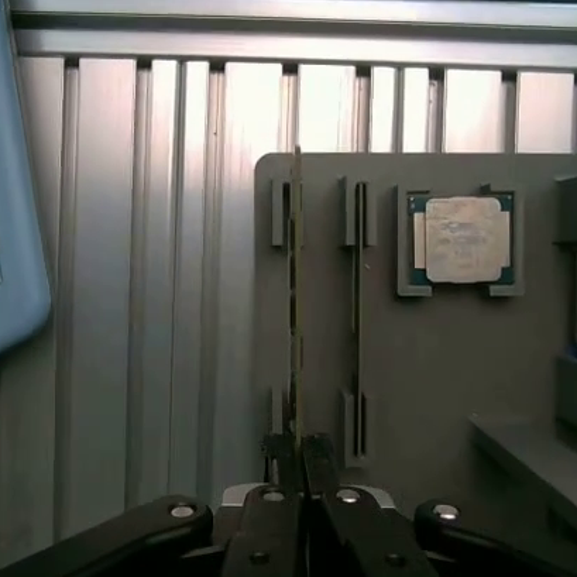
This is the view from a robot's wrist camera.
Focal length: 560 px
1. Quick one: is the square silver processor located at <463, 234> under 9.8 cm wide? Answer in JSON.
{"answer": true}
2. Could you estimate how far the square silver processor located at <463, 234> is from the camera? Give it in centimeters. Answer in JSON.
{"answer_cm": 28.0}
